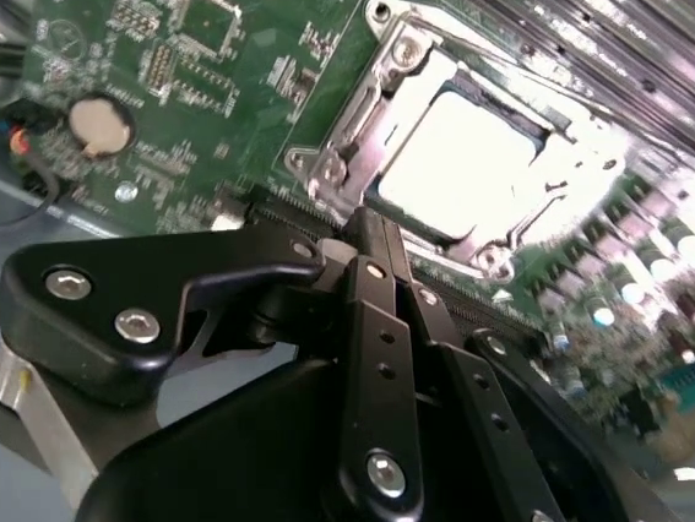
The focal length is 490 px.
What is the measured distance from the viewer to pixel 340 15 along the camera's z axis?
0.149m

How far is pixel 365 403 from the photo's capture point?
72 millimetres

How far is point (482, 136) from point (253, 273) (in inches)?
3.88

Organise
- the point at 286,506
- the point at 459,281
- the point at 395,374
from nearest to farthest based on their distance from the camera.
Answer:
the point at 286,506 → the point at 395,374 → the point at 459,281

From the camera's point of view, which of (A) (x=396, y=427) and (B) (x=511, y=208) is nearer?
(A) (x=396, y=427)

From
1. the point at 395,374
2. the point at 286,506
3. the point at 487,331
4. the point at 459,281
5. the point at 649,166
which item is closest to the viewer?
the point at 286,506

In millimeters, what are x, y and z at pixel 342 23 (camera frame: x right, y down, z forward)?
(-2, -73, 150)

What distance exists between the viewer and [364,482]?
0.060m

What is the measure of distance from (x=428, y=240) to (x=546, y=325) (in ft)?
0.236

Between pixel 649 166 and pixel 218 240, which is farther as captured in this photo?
pixel 649 166

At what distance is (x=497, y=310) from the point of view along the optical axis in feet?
0.693

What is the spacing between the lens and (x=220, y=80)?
0.531 feet

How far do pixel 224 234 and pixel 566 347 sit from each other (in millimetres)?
179

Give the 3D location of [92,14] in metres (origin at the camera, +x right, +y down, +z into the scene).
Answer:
(-0.081, -0.078, 0.152)

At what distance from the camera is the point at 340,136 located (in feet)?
0.543

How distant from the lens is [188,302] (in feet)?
0.277

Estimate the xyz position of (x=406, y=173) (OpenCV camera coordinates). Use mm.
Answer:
(20, -30, 169)

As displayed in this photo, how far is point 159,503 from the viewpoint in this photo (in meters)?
0.053

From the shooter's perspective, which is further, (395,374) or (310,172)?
(310,172)

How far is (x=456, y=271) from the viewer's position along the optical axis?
20.0cm

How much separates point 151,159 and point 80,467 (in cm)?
13.9

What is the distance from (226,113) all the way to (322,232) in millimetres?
57

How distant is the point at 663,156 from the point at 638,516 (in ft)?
0.438
